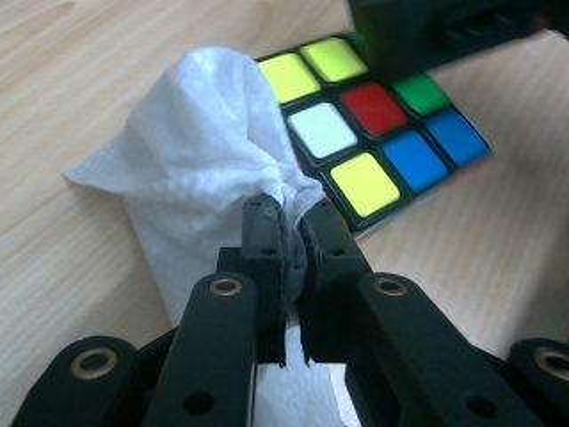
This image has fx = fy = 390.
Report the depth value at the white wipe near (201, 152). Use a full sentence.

The depth of the white wipe near (201, 152) is 8.5 cm.

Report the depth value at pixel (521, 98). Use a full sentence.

The depth of pixel (521, 98) is 22.3 cm.

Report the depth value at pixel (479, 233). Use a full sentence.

The depth of pixel (479, 233) is 17.7 cm.

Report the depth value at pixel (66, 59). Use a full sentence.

The depth of pixel (66, 59) is 15.4 cm.

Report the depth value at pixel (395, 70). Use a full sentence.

The depth of pixel (395, 70) is 11.1 cm.

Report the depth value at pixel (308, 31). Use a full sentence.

The depth of pixel (308, 31) is 20.0 cm.

